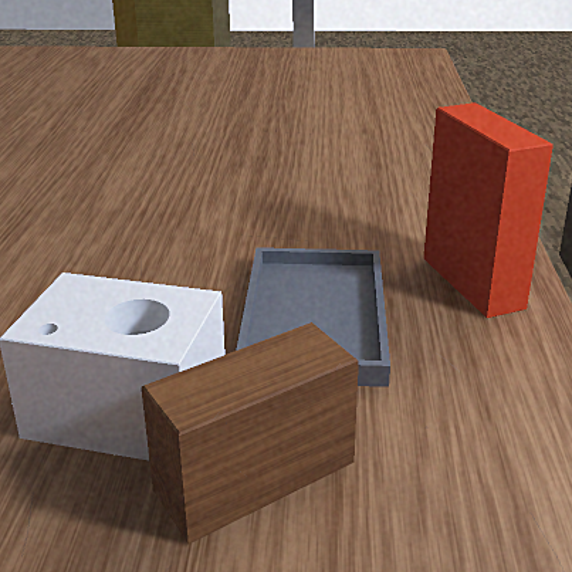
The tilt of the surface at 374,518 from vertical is 90 degrees.
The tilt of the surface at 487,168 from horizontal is 90 degrees.
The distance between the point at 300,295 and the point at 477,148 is 12cm.
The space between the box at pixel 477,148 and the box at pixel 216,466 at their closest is 12cm.
